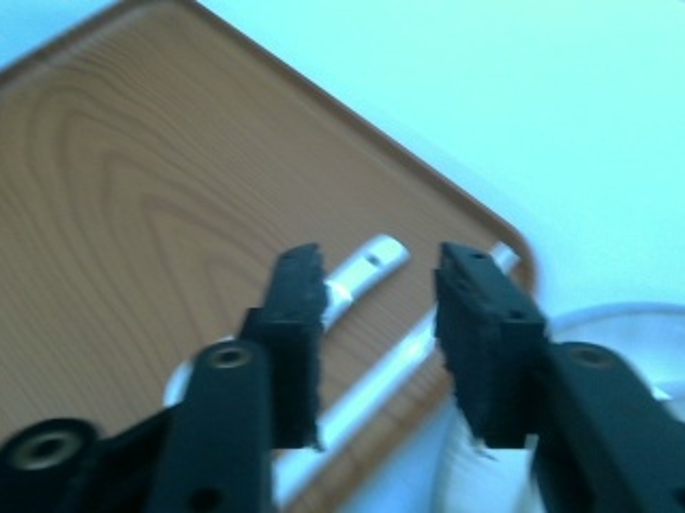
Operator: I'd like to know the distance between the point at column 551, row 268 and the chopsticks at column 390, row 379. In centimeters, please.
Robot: My estimate is 10.1 cm.
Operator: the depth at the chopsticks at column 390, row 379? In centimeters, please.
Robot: I'd say 21.3 cm.
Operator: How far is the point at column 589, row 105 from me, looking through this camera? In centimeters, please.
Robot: I'd estimate 28.1 cm.
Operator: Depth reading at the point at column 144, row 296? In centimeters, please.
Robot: Roughly 24.8 cm from the viewpoint.
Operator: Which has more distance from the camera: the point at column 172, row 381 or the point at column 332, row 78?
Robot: The point at column 332, row 78 is further away.
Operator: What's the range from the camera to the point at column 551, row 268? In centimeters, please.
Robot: 23.6 cm, roughly.
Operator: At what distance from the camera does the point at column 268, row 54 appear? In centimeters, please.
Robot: Somewhere near 31.6 cm.
